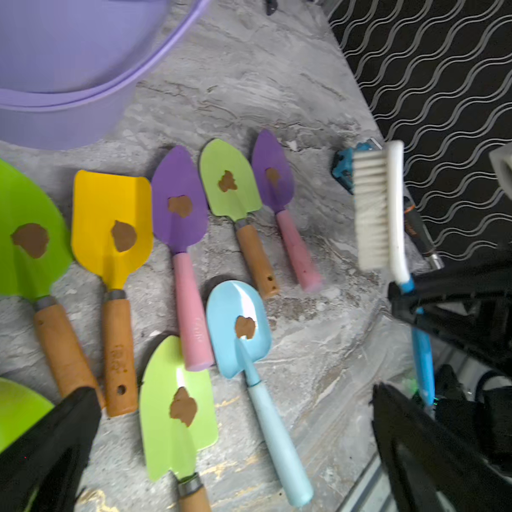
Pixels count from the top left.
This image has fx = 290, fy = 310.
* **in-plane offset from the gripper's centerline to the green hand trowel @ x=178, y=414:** 5.3 centimetres to the left, 15.2 centimetres down
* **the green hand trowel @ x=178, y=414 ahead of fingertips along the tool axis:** 9.8 centimetres
